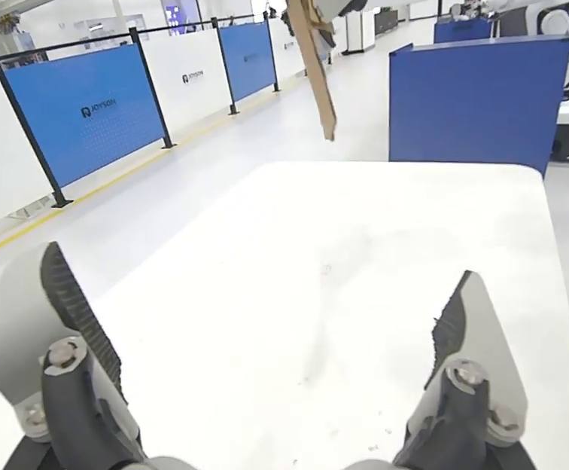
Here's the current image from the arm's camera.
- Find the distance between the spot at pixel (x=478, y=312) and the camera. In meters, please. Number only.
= 0.103
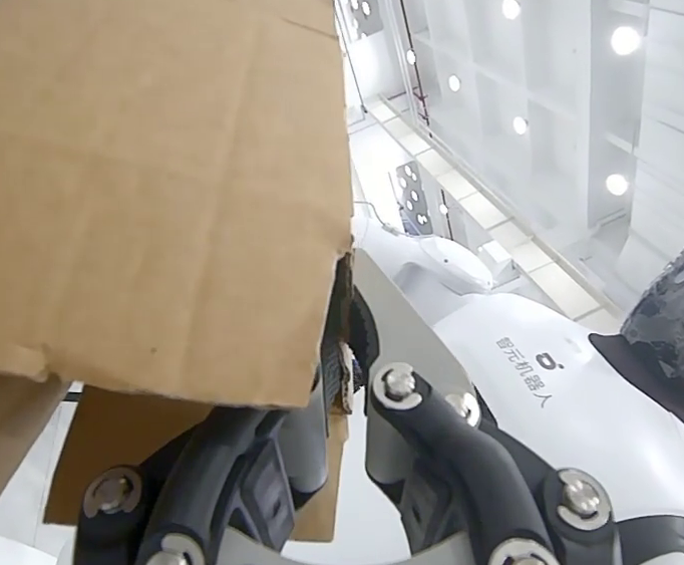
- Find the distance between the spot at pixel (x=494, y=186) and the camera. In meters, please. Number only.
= 7.075
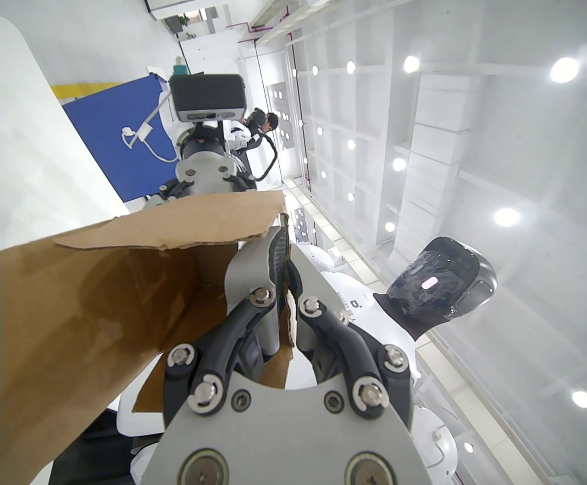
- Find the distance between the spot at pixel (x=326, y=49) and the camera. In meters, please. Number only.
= 5.134
